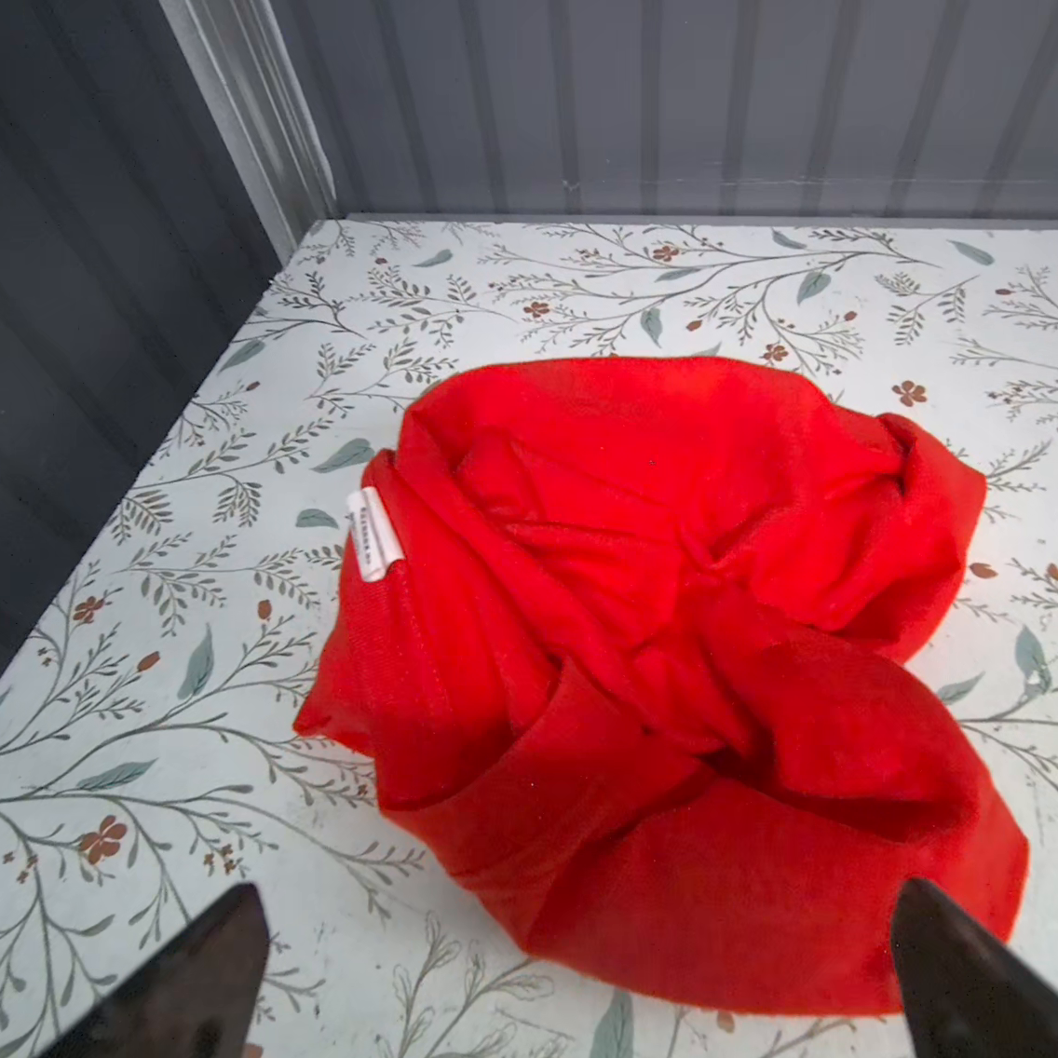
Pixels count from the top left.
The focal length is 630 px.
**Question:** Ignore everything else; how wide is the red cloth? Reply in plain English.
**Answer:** The estimated width of the red cloth is 0.180 m.

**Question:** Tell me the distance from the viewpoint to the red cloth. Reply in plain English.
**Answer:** From the viewpoint of this photo, the red cloth is 0.194 m away.

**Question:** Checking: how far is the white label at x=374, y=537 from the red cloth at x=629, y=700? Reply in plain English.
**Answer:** A string stretched from the white label at x=374, y=537 to the red cloth at x=629, y=700 would measure 0.089 m.

